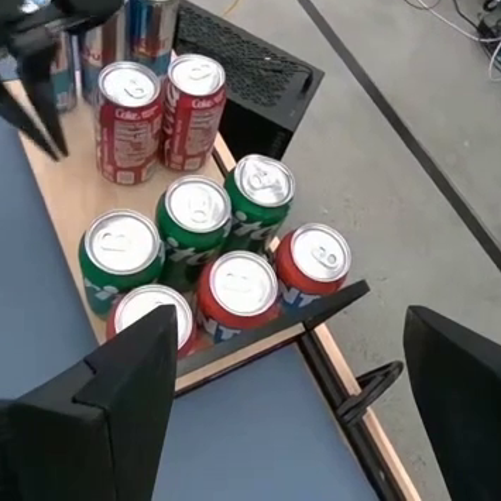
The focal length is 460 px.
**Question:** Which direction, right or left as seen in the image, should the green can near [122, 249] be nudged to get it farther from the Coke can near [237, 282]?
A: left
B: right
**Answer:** A: left

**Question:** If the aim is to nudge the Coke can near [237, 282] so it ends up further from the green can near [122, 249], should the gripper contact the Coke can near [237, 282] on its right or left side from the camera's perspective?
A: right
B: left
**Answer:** B: left

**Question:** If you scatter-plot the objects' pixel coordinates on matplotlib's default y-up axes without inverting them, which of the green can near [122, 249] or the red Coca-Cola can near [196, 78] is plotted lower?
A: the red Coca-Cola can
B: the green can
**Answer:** A: the red Coca-Cola can

